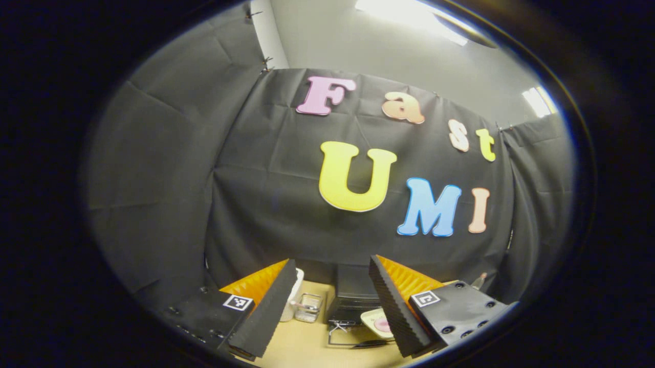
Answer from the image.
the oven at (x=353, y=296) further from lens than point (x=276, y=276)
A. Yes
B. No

A.

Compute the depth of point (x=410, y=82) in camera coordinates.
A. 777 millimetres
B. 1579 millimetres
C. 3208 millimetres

B.

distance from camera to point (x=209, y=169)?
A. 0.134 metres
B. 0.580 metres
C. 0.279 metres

B.

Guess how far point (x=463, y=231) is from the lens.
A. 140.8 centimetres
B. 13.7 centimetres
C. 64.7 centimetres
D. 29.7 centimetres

C.

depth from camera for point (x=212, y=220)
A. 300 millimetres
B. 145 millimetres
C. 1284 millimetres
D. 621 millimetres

D.

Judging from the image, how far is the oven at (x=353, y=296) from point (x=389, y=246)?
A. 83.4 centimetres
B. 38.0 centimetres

B.

